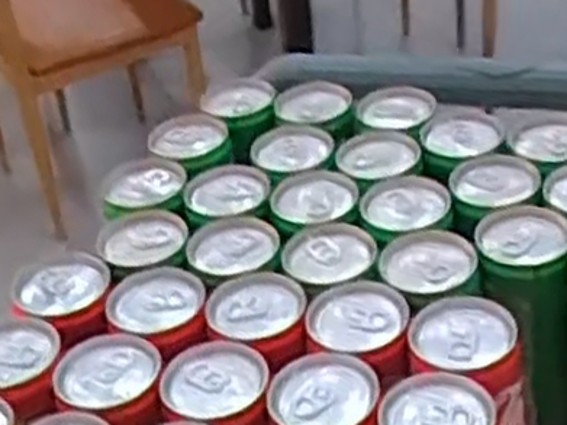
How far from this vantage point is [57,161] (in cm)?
287.0

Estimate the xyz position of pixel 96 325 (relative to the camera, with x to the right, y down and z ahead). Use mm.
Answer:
(-101, 61, 595)

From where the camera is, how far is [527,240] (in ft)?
1.980

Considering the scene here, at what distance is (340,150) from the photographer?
2.295 ft

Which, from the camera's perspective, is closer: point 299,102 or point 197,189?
point 197,189

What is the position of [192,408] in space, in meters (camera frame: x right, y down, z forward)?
(-0.044, 0.095, 0.532)

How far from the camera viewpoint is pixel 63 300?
614 mm

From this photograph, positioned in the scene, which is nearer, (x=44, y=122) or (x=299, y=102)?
(x=299, y=102)

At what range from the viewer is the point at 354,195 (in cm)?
65.9

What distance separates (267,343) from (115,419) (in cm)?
8.8

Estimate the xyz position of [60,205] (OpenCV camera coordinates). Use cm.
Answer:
(-59.2, -2.0, 289.7)

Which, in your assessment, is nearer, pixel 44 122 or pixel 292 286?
pixel 292 286

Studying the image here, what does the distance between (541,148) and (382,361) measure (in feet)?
0.685

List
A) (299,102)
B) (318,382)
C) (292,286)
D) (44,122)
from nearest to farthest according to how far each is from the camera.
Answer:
(318,382)
(292,286)
(299,102)
(44,122)

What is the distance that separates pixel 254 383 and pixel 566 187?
9.11 inches

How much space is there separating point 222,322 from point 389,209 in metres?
0.130

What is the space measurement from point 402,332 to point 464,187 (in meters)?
0.130

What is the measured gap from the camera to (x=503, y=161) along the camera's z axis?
2.176 feet

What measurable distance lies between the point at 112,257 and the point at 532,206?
0.813 ft

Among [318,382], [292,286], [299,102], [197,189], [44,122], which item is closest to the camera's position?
[318,382]

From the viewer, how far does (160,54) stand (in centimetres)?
276.3

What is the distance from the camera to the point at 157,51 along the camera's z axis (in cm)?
275.1

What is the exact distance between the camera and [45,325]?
23.43 inches
